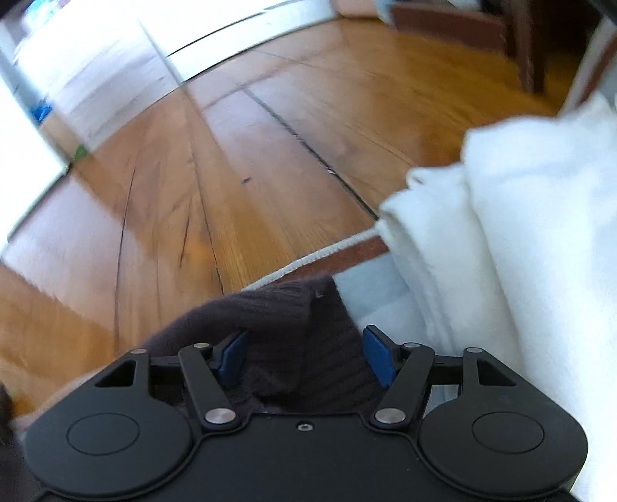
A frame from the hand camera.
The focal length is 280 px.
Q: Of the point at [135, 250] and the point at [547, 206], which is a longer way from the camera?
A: The point at [135, 250]
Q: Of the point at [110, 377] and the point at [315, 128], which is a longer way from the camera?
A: The point at [315, 128]
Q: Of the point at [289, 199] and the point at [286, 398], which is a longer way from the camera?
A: The point at [289, 199]
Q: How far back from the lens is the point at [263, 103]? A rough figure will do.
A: 424 mm
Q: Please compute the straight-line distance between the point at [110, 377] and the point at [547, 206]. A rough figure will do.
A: 173 mm
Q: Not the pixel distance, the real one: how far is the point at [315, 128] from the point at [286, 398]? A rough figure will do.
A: 299 mm
